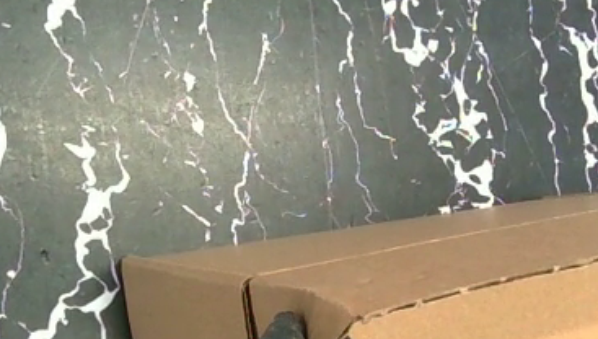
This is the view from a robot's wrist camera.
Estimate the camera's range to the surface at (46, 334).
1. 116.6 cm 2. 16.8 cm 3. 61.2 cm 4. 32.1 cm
4

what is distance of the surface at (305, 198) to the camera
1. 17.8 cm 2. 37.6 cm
2

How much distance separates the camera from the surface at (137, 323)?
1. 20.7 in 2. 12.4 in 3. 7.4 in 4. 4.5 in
2

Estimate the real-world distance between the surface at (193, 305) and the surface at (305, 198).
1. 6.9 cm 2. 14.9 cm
2

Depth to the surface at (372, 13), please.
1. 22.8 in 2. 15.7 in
2

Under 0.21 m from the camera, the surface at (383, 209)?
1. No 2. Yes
1

